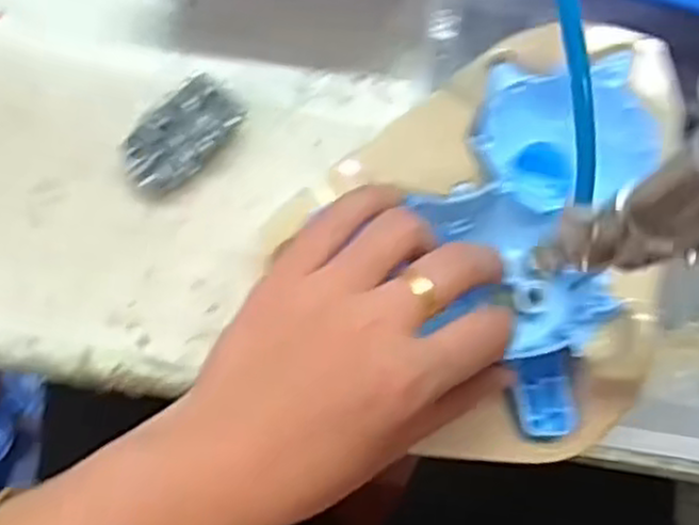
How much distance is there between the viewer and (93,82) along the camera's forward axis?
364 millimetres

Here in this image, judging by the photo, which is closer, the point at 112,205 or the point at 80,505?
the point at 80,505

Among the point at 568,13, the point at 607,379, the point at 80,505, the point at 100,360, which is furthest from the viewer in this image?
the point at 100,360

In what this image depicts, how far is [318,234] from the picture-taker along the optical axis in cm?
28.6

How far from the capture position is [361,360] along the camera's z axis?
257mm

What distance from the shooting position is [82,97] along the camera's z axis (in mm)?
363

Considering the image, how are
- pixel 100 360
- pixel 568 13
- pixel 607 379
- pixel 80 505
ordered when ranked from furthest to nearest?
pixel 100 360, pixel 607 379, pixel 80 505, pixel 568 13

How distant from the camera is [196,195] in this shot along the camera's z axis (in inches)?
14.20

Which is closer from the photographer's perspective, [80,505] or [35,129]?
[80,505]

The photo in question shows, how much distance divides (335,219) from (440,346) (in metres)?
0.06

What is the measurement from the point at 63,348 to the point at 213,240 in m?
0.08

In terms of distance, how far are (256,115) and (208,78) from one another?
0.090 feet

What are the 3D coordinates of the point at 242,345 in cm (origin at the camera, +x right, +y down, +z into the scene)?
(-3.8, 2.9, 28.1)

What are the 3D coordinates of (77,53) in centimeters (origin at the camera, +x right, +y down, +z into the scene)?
(-12.5, -9.6, 36.5)

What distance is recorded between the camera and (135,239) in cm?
35.8

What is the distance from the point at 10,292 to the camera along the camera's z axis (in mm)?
349

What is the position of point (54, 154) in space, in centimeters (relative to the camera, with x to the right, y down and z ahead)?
(-13.4, -4.9, 36.1)

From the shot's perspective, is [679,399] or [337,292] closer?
[337,292]

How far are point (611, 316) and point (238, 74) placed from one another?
19.5 cm

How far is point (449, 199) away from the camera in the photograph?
0.31 metres

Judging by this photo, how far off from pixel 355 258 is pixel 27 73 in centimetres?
19.6

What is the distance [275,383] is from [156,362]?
0.10 m

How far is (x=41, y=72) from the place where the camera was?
1.193ft
